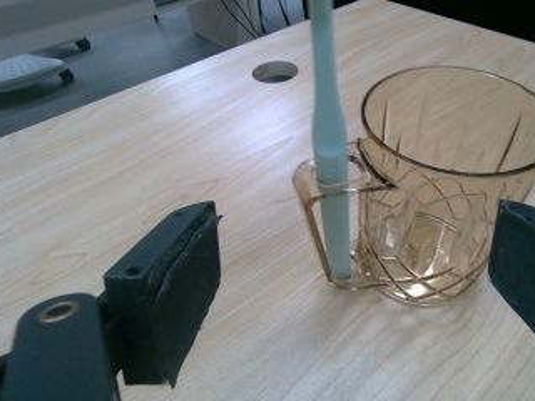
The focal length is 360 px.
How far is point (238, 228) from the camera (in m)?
0.239
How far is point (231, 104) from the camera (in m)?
0.345
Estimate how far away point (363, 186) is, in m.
0.143
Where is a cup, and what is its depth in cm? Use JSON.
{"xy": [452, 151], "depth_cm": 19.3}
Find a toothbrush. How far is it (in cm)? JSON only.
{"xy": [330, 134], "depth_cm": 12.9}
